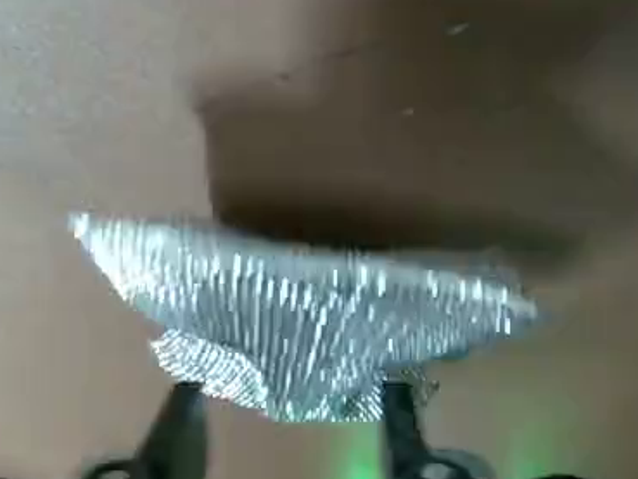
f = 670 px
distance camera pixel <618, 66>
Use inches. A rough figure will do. Approximately 4 in.
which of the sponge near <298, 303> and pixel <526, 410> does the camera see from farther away Pixel <526, 410> is farther.
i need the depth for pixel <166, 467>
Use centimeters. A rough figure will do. I'd say 12 cm.
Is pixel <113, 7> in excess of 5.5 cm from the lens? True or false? True
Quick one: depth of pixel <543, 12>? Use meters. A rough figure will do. Roughly 0.10 m from the viewpoint.
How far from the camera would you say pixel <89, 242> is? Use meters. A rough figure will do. About 0.12 m from the camera.
